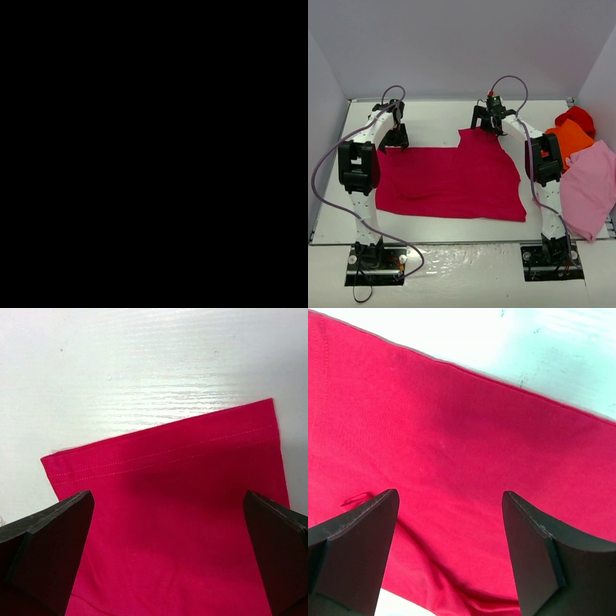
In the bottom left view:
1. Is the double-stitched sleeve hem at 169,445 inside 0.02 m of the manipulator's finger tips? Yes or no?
No
